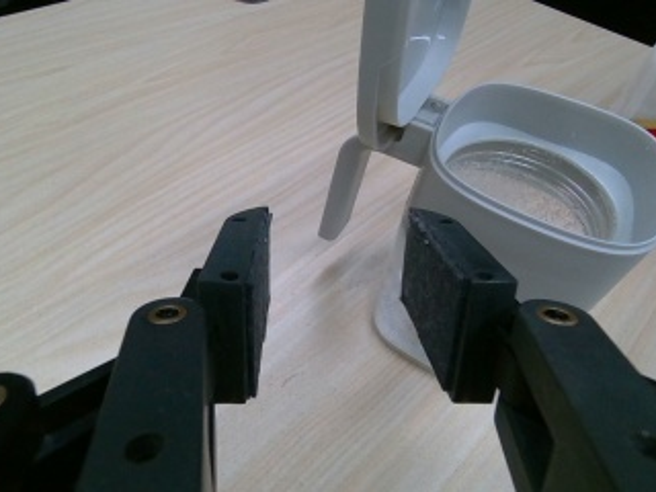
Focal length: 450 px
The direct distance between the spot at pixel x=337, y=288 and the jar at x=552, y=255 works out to 11.9 cm.
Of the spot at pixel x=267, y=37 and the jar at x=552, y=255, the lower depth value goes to the jar at x=552, y=255.
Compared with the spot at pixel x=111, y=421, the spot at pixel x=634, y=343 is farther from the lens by 17.5 cm.
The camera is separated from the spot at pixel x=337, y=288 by 23.1 cm.
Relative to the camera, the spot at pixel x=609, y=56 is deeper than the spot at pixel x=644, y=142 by 27.5 cm.
